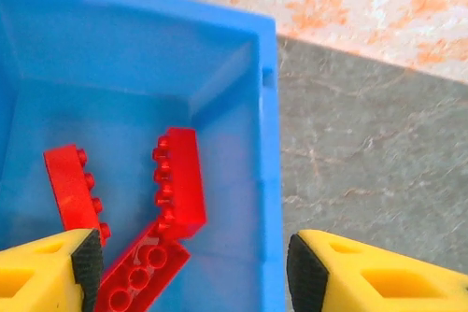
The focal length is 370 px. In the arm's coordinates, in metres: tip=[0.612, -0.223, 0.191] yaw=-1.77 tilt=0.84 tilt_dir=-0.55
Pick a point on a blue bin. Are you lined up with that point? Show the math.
Blue bin: pixel (55, 58)
Going straight down, the gripper lands at: (108, 239)
Offset right in the image ≈ -0.044 m
Offset up in the image ≈ 0.106 m
Image right, in the arm's axes = (cos(yaw), sin(yaw)) = (cos(-1.77), sin(-1.77)) = (-0.198, -0.980)
Image up, in the arm's axes = (-sin(yaw), cos(yaw)) = (0.980, -0.198)
Move = offset right · image right + offset up · image up = -0.044 · (-0.198, -0.980) + 0.106 · (0.980, -0.198) = (0.113, 0.022) m
Target = tip + move = (0.612, -0.223) + (0.113, 0.022) = (0.725, -0.201) m
Distance to move = √(0.113² + 0.022²) = 0.115 m
Lined up (within 0.02 m)? 0.115 ≥ 0.02, so no
